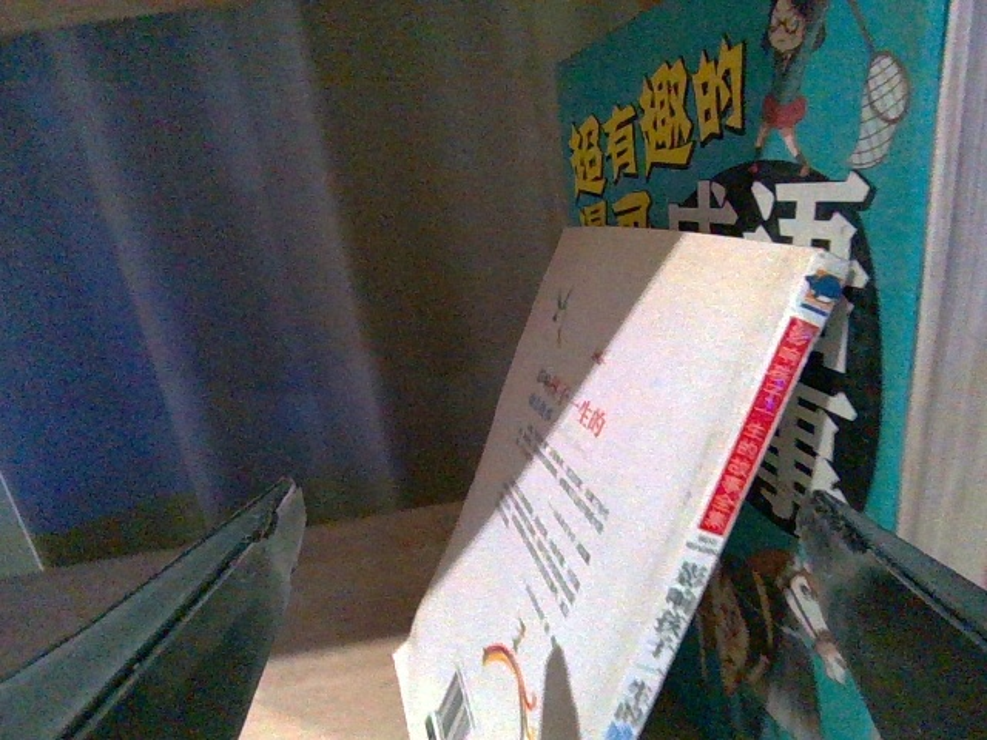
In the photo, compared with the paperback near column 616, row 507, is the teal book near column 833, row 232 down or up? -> up
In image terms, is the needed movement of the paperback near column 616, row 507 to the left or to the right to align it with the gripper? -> left
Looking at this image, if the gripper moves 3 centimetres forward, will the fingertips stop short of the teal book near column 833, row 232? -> yes
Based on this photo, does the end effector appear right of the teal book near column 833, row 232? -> no
